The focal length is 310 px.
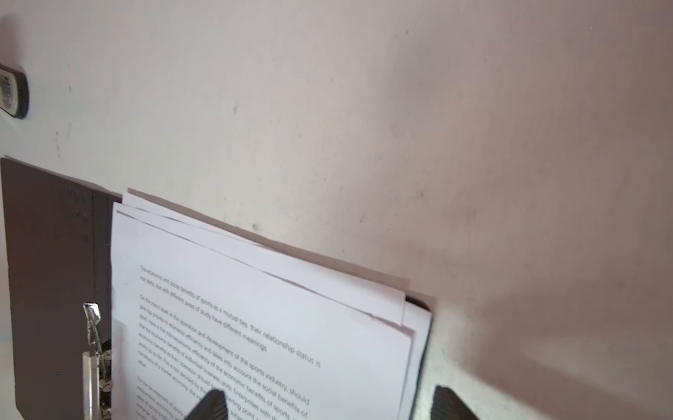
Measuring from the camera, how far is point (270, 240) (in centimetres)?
14.6

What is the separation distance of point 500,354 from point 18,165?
1.509 feet

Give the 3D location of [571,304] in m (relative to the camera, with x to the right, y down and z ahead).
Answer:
(0.067, 0.026, 0.089)

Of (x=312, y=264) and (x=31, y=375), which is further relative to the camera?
(x=31, y=375)

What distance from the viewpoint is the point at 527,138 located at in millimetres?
94

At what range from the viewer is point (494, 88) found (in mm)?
98

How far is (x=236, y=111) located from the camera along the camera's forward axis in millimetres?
154

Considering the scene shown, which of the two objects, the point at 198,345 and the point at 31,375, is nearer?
the point at 198,345

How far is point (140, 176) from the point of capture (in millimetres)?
203

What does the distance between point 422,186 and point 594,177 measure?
0.151 ft

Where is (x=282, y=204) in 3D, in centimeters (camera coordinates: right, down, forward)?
(-2.5, -0.2, 14.2)

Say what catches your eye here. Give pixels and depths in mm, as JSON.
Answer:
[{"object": "open folder", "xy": [47, 289], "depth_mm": 304}]

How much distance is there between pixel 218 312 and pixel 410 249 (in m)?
0.115

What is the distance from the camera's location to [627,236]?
8.3cm

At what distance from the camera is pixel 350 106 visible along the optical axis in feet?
0.403

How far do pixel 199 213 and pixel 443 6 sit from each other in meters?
0.146

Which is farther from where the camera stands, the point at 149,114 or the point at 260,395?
the point at 149,114

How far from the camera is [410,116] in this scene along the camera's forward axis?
4.39 inches
